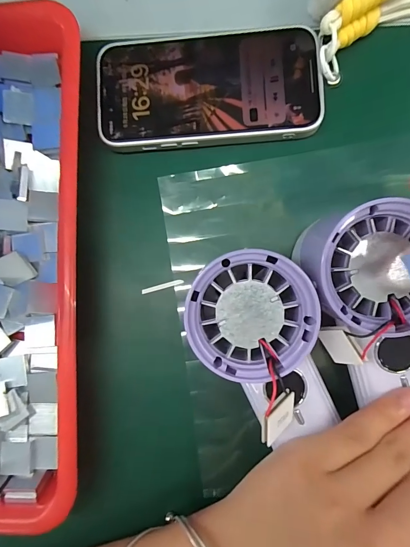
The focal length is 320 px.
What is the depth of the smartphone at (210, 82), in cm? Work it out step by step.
Edges: (96, 98), (323, 79)
Actual size across the view ≈ 15.5 cm
Size in the image = √((323 - 96)² + (98 - 79)²) = 228 px
Depth = focal length × actual size / size in the image = 320 × 15.5 / 228 = 21.8 cm
